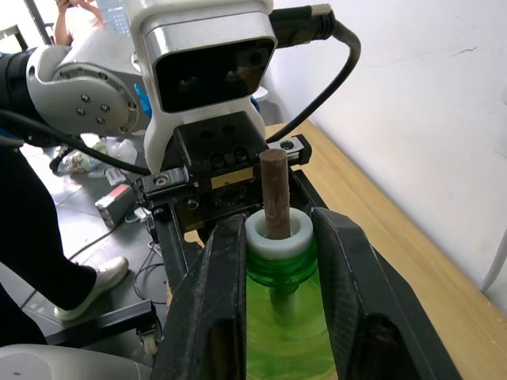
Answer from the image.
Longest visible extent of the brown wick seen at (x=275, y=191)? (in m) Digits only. 0.028
